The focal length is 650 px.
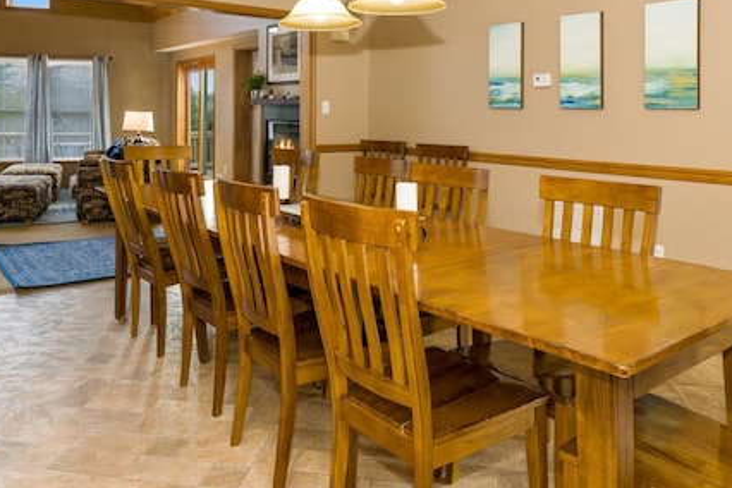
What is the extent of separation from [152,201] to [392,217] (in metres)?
2.25

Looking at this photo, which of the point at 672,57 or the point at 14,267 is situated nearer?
the point at 672,57

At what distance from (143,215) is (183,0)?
224cm

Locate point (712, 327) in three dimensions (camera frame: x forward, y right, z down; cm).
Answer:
(147, 77, 18)

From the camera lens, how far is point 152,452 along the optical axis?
7.92 feet

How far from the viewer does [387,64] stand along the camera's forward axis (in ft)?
17.5

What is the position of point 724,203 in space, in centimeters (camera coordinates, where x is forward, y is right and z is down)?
(337, 185, -21)

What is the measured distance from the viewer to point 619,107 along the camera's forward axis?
3.78 m

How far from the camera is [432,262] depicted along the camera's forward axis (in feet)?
6.80

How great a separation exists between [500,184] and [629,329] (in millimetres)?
3194

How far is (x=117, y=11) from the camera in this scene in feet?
33.9

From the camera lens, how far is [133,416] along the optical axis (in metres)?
2.69

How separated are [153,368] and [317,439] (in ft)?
3.55

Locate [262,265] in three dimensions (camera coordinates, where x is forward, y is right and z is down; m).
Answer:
(2.05, -0.33, 0.07)

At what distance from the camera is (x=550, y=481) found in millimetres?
2294

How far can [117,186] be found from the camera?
3.29 m

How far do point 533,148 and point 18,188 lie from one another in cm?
573

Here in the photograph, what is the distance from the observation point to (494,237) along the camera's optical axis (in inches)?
98.2

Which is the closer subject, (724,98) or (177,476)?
(177,476)

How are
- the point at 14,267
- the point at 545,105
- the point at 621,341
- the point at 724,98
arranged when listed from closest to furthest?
the point at 621,341, the point at 724,98, the point at 545,105, the point at 14,267

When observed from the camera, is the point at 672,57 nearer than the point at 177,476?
No

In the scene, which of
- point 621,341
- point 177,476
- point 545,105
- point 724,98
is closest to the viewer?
point 621,341

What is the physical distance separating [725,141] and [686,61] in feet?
1.58
